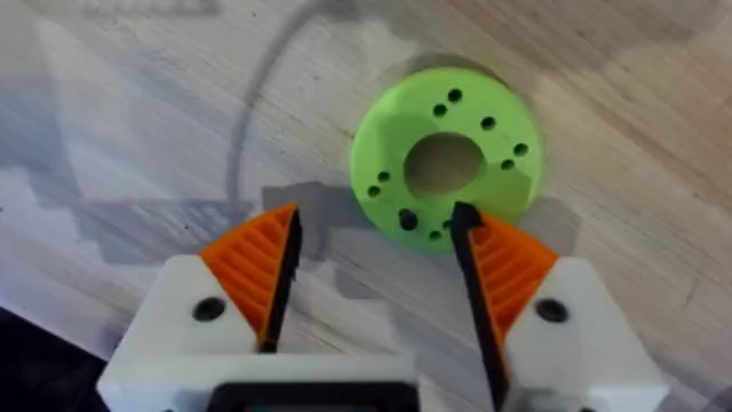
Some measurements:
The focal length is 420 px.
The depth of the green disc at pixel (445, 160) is 20.6 centimetres.
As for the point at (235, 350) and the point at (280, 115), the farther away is the point at (280, 115).
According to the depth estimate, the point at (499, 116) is 18.0 centimetres from the camera.
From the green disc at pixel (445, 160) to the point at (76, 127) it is 19.5 centimetres.
